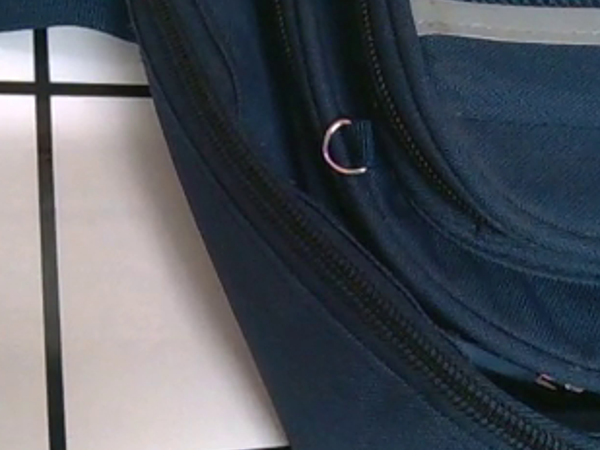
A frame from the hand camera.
<question>Depth estimate for the spot at column 6, row 132, please.
A: 20 centimetres
B: 34 centimetres</question>
<answer>A</answer>
<question>Depth estimate for the spot at column 216, row 390, please.
A: 5 centimetres
B: 19 centimetres
C: 10 centimetres
D: 36 centimetres</question>
<answer>B</answer>
<question>Depth estimate for the spot at column 233, row 371, please.
A: 40 centimetres
B: 19 centimetres</question>
<answer>B</answer>
<question>Depth estimate for the spot at column 156, row 388, please.
A: 19 centimetres
B: 12 centimetres</question>
<answer>A</answer>
